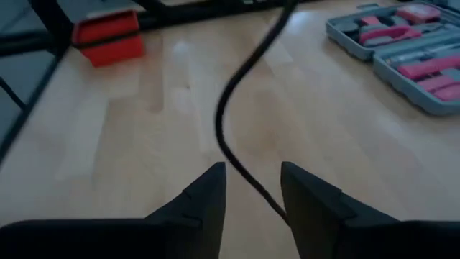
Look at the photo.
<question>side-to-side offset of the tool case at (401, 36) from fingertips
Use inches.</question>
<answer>10.5 inches to the right</answer>
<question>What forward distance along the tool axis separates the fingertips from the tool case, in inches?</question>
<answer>12.3 inches</answer>
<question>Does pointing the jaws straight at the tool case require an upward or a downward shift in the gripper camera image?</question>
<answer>Up</answer>
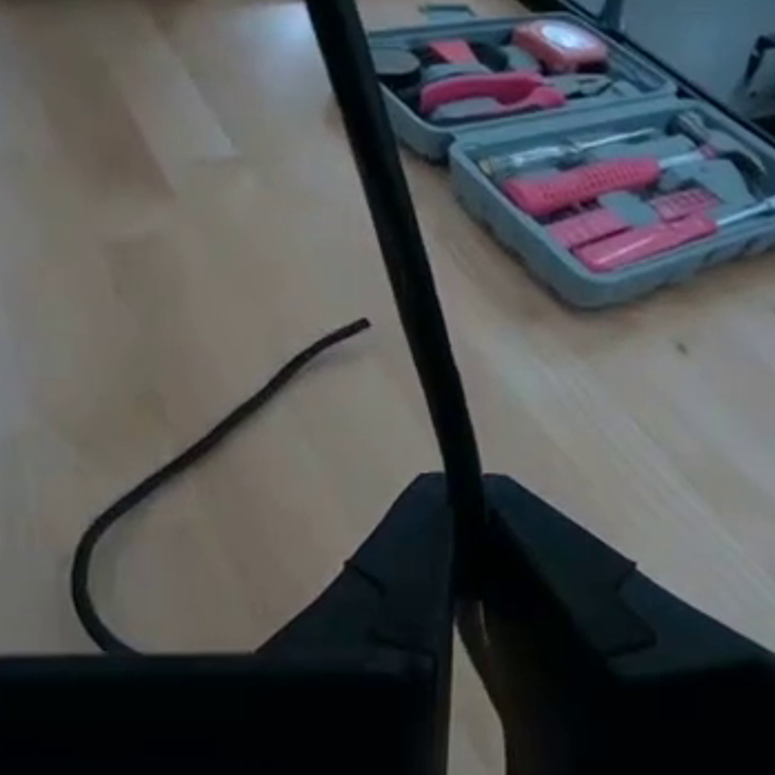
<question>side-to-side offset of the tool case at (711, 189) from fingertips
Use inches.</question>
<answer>6.5 inches to the right</answer>
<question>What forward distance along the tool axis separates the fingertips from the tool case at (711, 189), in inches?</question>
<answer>12.7 inches</answer>
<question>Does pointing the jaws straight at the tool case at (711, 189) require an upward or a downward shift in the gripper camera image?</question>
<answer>Up</answer>
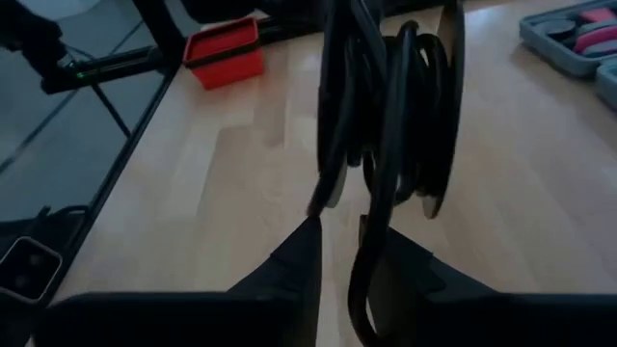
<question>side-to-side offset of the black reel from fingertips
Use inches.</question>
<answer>0.4 inches to the right</answer>
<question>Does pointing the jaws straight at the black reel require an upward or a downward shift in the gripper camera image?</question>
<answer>Up</answer>
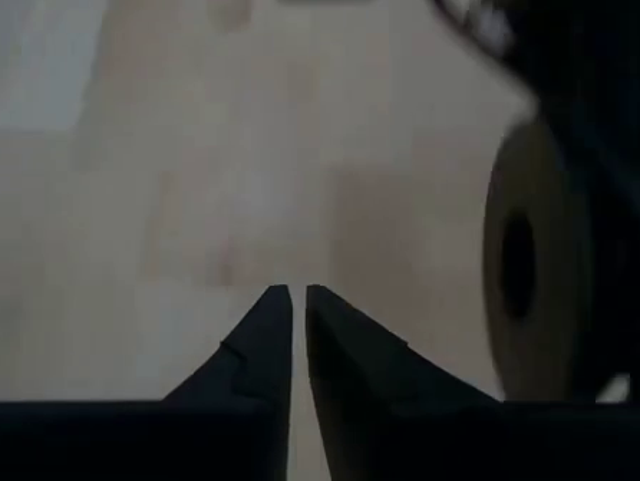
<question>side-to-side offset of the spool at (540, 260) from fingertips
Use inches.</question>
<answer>2.1 inches to the right</answer>
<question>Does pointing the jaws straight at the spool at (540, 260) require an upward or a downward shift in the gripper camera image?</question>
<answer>Up</answer>
